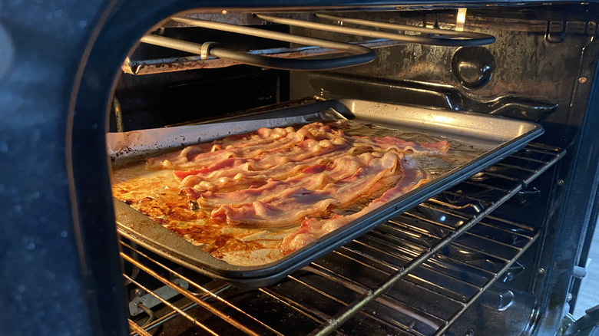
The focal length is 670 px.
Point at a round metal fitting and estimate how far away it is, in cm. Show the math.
Pixel: (473, 67)
Endpoints: (451, 57), (492, 74)
Size in pixels = sqrt((492 - 451)^2 + (74 - 57)^2) = 44 px
Real size ≈ 4.9 cm
Depth = focal length * real size / size in pixels = 670 * 4.9 / 44 = 74.6 cm
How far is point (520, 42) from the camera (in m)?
0.707
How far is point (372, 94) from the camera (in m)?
0.853
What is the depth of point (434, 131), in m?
0.792
